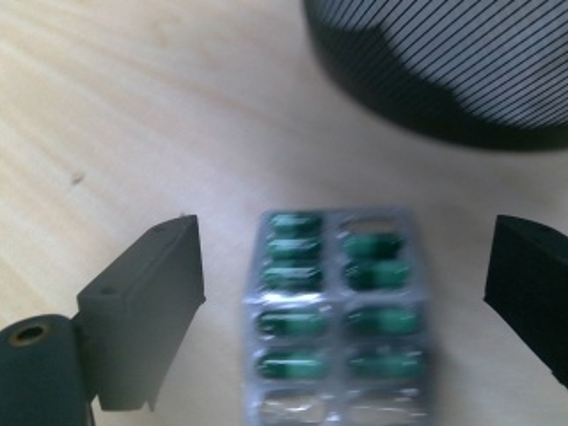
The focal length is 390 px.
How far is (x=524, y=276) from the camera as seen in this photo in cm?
8.2

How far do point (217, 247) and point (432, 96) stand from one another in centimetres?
10.8

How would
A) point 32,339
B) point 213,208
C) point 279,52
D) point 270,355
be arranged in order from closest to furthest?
point 32,339
point 270,355
point 213,208
point 279,52

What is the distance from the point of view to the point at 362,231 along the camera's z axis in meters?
0.142

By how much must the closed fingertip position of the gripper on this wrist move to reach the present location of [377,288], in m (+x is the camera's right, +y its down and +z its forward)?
(0.014, 0.018, 0.013)

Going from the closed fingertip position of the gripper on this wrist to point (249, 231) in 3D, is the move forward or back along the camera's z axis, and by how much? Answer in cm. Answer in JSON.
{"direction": "forward", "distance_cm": 4.6}

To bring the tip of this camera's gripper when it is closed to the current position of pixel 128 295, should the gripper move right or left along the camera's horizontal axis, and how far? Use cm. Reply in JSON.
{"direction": "left", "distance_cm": 4.3}

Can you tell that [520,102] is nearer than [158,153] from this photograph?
Yes

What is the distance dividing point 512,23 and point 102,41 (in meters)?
0.219

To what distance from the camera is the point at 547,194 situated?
0.150 metres

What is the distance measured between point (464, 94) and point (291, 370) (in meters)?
0.122

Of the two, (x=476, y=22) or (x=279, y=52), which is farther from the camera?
(x=279, y=52)

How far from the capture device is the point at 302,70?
20.4 cm

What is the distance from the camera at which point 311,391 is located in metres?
0.117

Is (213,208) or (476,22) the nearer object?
(476,22)

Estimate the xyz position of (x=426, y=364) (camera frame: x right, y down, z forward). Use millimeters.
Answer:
(47, 50, 124)

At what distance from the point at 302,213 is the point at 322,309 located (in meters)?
0.040

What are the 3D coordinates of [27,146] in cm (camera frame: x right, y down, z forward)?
(-12.5, -3.3, 19.7)

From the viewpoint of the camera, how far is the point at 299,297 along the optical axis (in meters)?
0.127

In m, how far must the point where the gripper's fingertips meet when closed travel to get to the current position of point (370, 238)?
0.029

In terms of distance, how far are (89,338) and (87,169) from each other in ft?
0.450

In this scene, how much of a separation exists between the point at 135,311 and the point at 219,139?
12.7 cm

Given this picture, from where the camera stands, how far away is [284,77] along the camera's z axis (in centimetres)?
20.2

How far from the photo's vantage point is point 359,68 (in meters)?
0.174

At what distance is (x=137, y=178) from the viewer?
17.9cm

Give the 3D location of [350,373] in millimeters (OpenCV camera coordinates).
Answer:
(20, 49, 115)

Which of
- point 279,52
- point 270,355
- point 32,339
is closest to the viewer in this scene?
point 32,339
